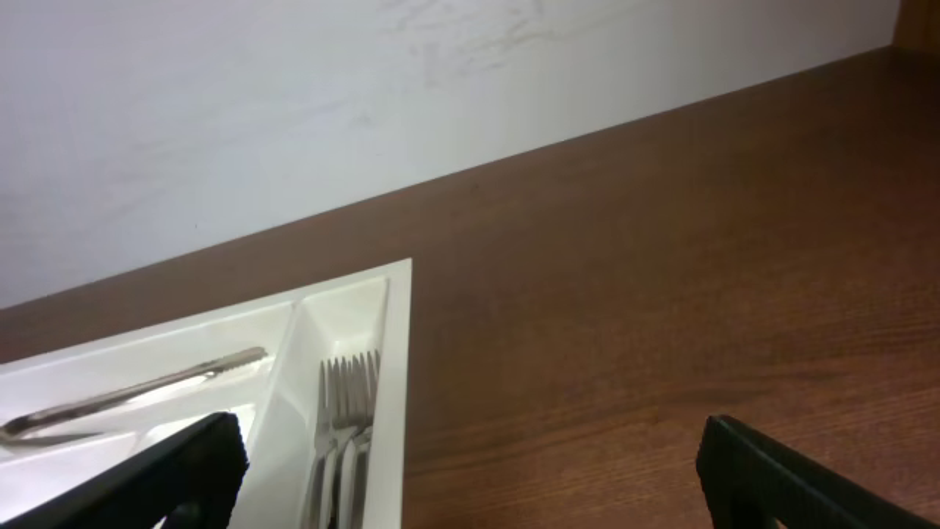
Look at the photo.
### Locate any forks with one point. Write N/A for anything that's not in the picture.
x=341, y=426

